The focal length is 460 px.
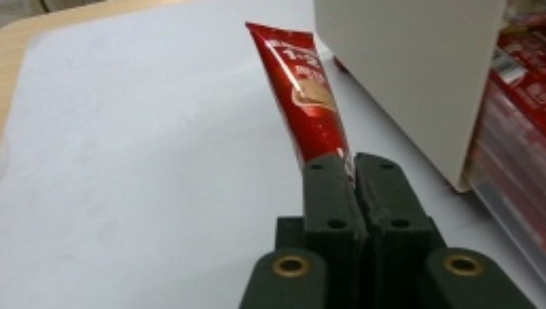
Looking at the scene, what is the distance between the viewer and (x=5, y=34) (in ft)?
1.488

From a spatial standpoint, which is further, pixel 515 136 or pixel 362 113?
pixel 362 113

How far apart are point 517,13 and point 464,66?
0.027m

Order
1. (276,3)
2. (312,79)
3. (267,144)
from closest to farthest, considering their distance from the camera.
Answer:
(312,79) → (267,144) → (276,3)

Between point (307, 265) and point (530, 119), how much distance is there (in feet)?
0.415

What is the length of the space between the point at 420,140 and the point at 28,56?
319mm

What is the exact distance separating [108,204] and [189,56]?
141mm

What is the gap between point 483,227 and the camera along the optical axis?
0.698 ft

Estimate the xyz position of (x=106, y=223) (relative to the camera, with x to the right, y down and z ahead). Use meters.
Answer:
(-0.086, 0.036, 0.248)

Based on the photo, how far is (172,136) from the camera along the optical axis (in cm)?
28.9

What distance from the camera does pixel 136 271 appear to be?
223 mm

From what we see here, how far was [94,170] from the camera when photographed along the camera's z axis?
278mm

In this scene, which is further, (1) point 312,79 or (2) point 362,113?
(2) point 362,113

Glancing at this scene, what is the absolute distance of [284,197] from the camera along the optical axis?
9.55 inches

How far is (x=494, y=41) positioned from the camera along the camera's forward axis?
15.1cm

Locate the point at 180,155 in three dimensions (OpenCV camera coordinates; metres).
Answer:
(-0.053, 0.001, 0.276)

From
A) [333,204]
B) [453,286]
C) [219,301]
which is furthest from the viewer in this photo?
[219,301]

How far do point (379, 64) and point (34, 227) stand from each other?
20.1 centimetres

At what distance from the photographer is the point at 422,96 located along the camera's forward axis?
207 mm

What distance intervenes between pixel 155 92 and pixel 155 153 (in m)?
0.062

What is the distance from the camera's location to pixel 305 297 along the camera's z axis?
0.210 ft

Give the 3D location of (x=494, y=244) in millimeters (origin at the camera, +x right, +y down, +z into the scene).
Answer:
(103, 42, 205)

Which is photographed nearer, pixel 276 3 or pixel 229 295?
pixel 229 295
